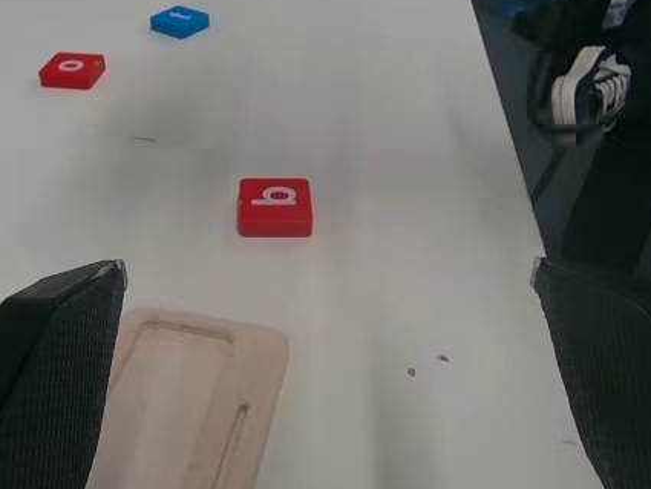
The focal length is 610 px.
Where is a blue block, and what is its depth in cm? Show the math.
Position in the image: (178, 22)
Edge pixels: (153, 15), (205, 28)
Size in the image = sqrt((205 - 153)^2 + (28 - 15)^2) = 54 px
Real size: about 4.0 cm
Distance from the camera = focal length * real size / size in the image = 610 * 4.0 / 54 = 45.2 cm
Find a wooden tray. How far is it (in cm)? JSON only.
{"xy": [195, 382], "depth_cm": 19.9}
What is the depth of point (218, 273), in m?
0.245
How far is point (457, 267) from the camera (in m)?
0.250
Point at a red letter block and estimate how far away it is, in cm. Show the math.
Position in the image: (273, 206)
Edge pixels: (239, 207), (311, 207)
Size in the image = 311 - 239 = 72 px
Real size: about 3.1 cm
Distance from the camera = focal length * real size / size in the image = 610 * 3.1 / 72 = 26.3 cm
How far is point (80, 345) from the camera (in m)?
0.082
